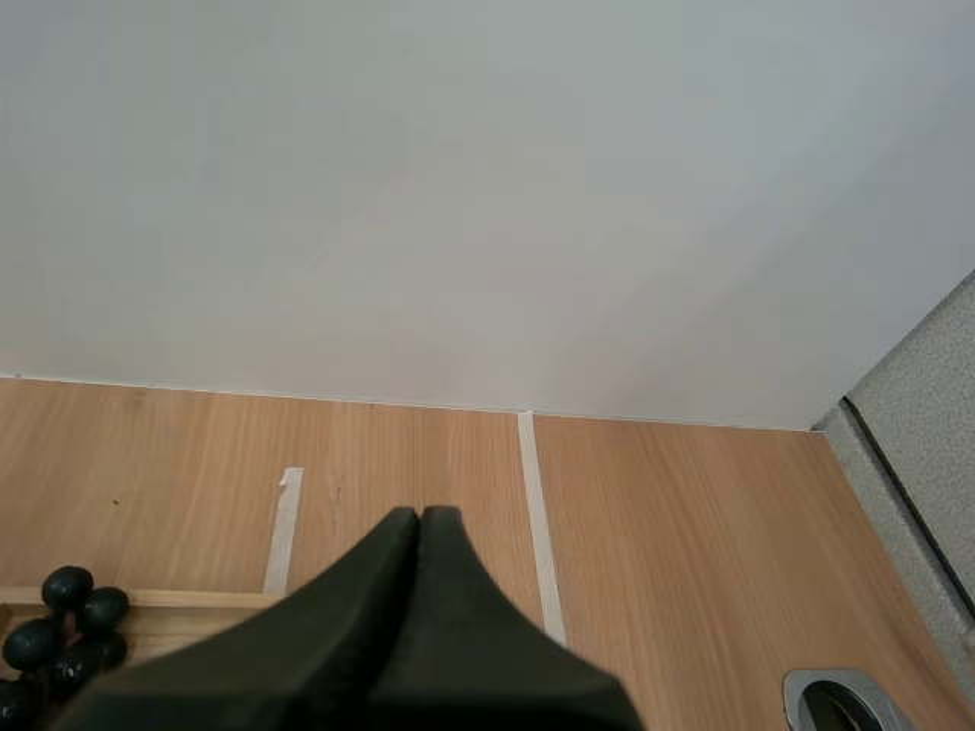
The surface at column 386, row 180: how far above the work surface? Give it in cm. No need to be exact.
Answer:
18
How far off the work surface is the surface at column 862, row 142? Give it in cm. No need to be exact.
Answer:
25
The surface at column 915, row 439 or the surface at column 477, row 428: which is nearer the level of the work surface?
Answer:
surface at column 477, row 428
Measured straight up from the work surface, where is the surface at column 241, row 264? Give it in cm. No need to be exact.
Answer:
12
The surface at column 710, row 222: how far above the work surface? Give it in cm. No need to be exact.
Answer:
19
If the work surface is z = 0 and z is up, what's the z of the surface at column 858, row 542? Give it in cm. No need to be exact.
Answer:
0
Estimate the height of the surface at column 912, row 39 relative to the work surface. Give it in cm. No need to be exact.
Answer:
29
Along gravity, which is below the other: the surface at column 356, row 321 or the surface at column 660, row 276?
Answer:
surface at column 356, row 321
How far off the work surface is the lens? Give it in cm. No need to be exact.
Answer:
36
